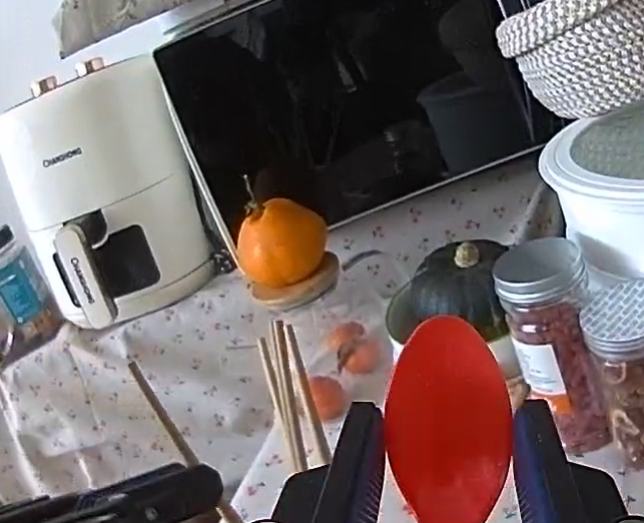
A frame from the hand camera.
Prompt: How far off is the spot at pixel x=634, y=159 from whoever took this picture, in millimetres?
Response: 360

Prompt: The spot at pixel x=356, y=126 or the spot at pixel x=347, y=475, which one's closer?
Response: spot at pixel x=347, y=475

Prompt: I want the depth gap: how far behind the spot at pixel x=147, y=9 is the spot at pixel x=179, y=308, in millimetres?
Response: 213

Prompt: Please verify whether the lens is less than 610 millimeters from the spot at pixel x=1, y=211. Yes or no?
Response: No.

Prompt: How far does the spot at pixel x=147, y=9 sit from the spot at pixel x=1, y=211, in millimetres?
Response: 589

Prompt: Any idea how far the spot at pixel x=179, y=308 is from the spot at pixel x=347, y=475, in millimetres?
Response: 651

